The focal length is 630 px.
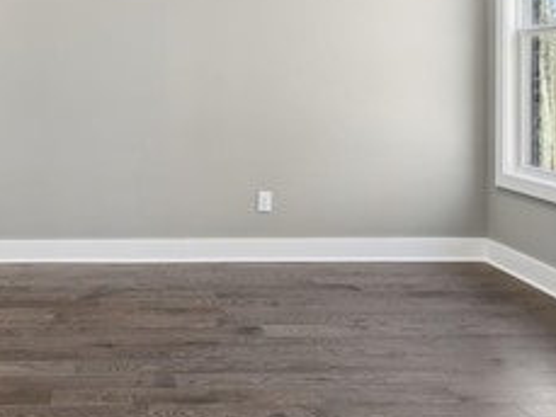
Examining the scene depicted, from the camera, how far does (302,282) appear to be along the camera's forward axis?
3.60 meters

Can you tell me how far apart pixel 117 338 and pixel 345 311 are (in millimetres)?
1100

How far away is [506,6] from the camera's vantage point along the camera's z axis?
3775 mm

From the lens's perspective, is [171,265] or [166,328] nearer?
[166,328]

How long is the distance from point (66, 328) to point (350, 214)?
1.90 meters

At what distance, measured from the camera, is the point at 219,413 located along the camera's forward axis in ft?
7.17

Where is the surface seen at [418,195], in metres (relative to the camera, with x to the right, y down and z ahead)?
(0.80, -0.12, 4.06)

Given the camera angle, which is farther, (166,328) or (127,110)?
(127,110)

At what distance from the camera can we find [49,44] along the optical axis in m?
3.40

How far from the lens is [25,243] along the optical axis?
11.7 ft

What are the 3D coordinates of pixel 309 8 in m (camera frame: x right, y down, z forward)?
(0.18, -1.20, 3.69)

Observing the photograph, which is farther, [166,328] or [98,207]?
[98,207]

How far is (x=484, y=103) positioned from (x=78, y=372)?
2.85m

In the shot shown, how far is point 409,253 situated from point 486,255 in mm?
464

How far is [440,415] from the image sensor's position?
2322mm

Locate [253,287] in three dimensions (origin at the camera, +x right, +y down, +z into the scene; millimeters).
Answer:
(-159, 391, 3470)

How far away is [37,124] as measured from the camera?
3.48 m

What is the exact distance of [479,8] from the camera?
12.9ft

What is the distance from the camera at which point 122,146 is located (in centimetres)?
362

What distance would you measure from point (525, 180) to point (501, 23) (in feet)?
2.96

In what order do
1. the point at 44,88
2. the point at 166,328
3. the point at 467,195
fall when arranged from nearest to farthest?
the point at 166,328 → the point at 44,88 → the point at 467,195

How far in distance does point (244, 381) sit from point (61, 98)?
6.50ft

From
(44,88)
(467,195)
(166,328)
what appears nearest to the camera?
(166,328)
